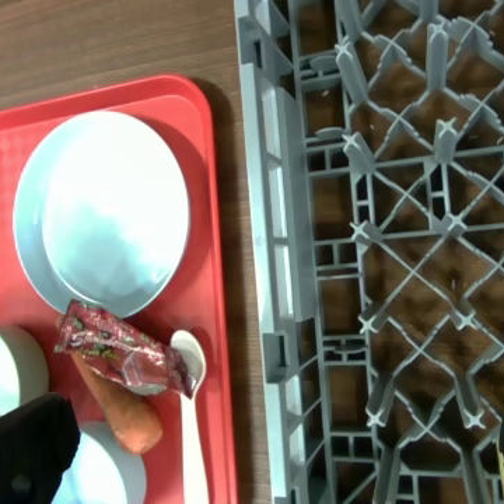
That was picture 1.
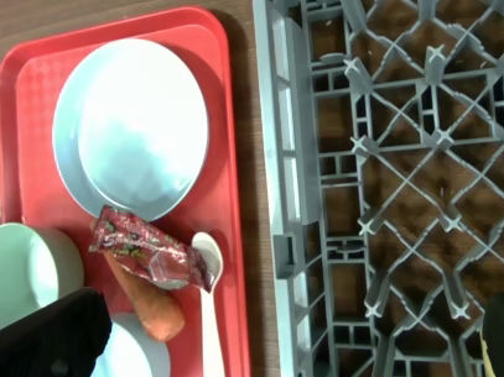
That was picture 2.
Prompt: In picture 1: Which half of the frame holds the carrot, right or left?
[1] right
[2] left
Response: 2

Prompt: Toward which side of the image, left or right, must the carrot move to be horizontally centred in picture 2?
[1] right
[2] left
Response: 1

